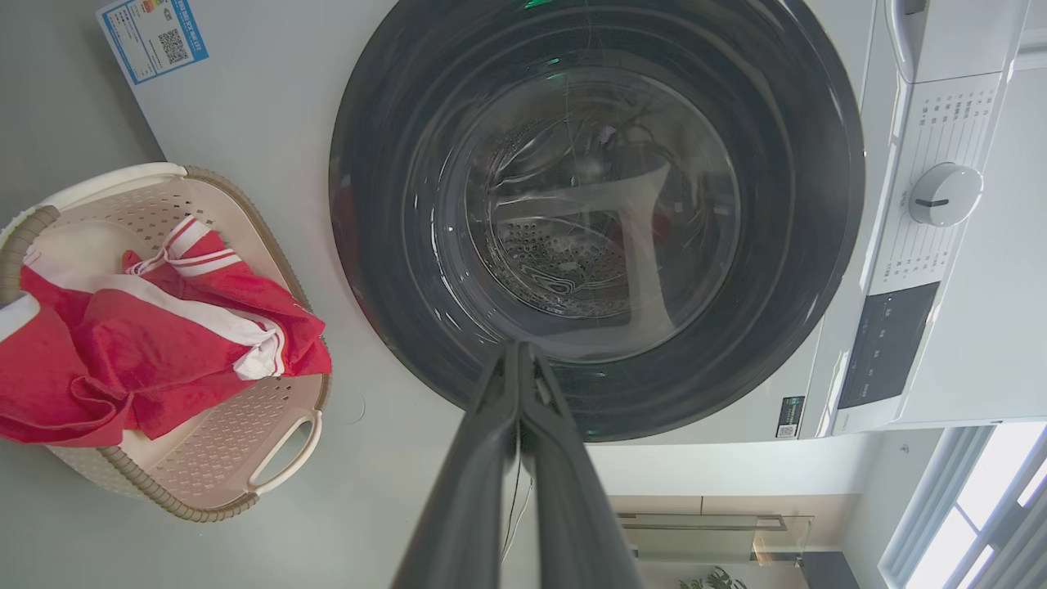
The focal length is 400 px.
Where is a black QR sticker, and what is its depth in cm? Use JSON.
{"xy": [789, 416], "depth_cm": 44.4}
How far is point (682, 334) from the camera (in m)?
0.428
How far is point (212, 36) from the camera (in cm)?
33.8
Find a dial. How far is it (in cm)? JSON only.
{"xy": [944, 195], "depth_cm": 31.0}
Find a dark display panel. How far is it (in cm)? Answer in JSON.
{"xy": [887, 344], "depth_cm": 39.1}
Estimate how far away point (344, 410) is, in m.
0.530
